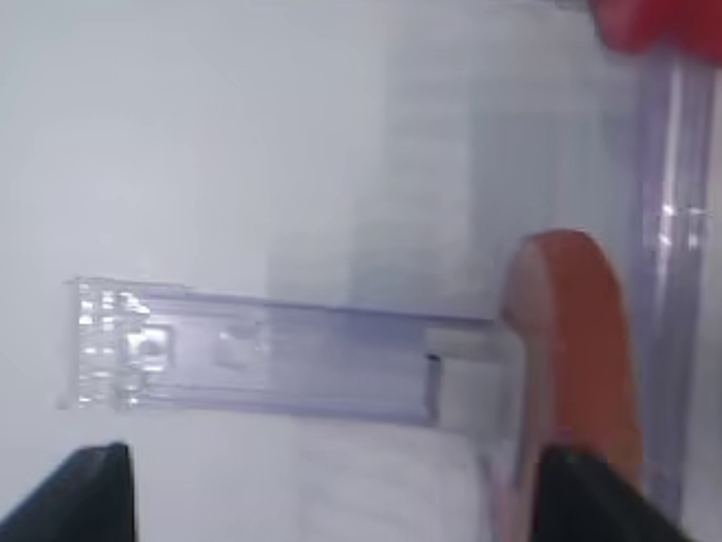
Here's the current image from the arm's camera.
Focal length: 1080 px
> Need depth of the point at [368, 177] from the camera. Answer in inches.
approximately 12.6 inches
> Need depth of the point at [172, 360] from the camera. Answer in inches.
approximately 12.7 inches
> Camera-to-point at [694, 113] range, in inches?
approximately 12.6 inches
